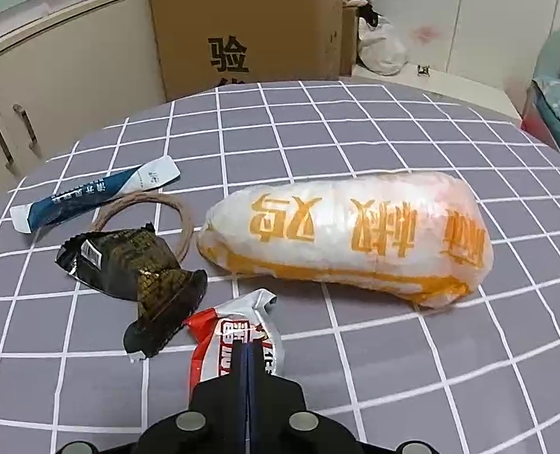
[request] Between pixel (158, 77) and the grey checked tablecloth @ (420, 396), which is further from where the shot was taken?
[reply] pixel (158, 77)
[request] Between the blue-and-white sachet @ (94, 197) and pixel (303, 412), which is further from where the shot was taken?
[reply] the blue-and-white sachet @ (94, 197)
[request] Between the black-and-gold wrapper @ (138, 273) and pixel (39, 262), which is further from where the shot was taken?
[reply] pixel (39, 262)
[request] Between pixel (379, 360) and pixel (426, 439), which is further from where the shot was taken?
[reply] pixel (379, 360)
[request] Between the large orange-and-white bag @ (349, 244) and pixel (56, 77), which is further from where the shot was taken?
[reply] pixel (56, 77)
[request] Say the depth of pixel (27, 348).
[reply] 127 millimetres
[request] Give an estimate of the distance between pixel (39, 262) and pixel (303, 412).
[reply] 163 millimetres
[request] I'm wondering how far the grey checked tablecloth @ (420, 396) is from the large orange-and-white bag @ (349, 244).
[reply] 65 millimetres
